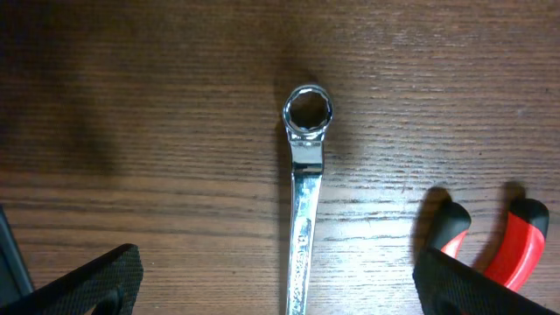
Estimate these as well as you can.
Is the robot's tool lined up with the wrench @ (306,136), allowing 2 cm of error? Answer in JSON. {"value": false}
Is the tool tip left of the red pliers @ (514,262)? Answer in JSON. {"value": true}
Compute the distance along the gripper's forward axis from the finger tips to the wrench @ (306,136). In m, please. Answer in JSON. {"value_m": 0.027}
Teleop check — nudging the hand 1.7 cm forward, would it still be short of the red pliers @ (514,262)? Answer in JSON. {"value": true}
